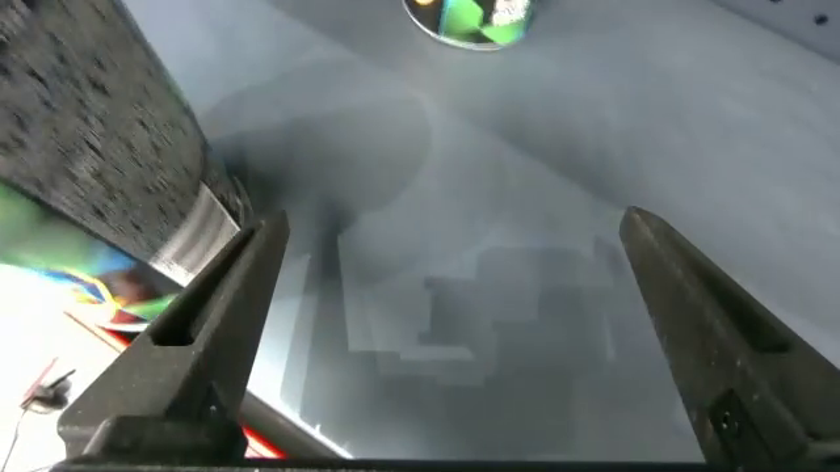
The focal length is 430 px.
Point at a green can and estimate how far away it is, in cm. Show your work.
Position in the image: (482, 25)
Edges: (418, 24), (528, 24)
Size in the image = 528 - 418 = 110 px
Physical size ≈ 4.9 cm
Distance from the camera = focal length × physical size / size in the image = 430 × 4.9 / 110 = 19.2 cm
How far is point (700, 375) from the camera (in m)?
0.085
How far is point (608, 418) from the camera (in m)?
0.143
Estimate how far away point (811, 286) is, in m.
0.175
